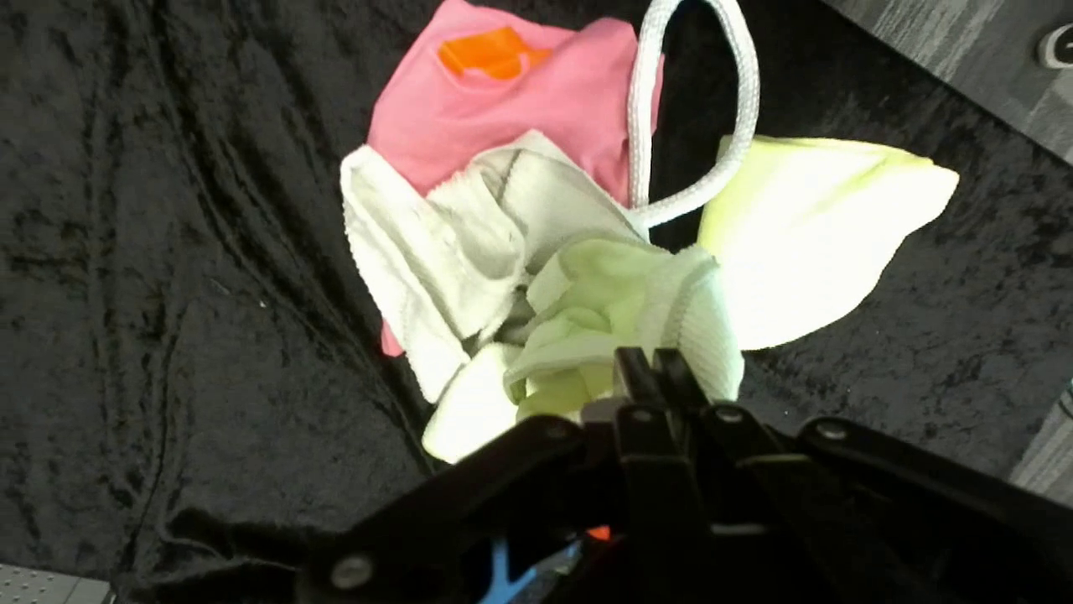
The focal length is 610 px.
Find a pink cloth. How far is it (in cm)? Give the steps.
Location: (520, 108)
Opposite edges: (381, 94), (627, 109)
Size in pixels = sqrt((627 - 381)**2 + (109 - 94)**2) = 246 px
Physical size ~ 14.3 cm
Depth = focal length * physical size / size in pixels = 610 * 14.3 / 246 = 35.5 cm
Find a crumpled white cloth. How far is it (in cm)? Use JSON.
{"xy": [435, 243], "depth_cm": 36.9}
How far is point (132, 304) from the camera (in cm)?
40.3
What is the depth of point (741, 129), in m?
0.411
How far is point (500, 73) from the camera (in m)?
0.356
